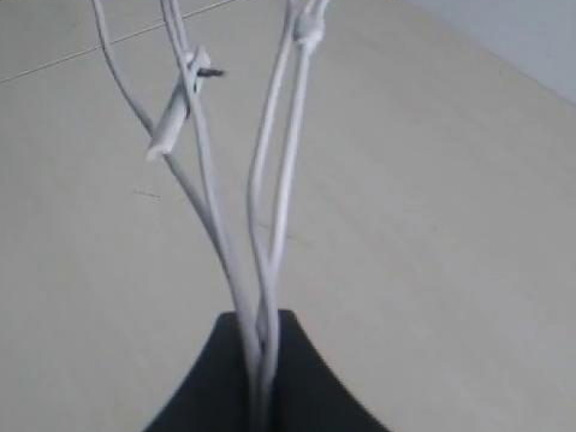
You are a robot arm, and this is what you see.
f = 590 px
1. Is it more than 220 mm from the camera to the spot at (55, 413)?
yes
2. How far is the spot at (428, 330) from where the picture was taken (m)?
0.479 m
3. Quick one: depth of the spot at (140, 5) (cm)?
79.1 cm
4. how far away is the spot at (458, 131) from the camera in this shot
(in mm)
618 mm
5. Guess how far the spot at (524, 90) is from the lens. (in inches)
25.8 in
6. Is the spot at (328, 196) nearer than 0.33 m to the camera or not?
no
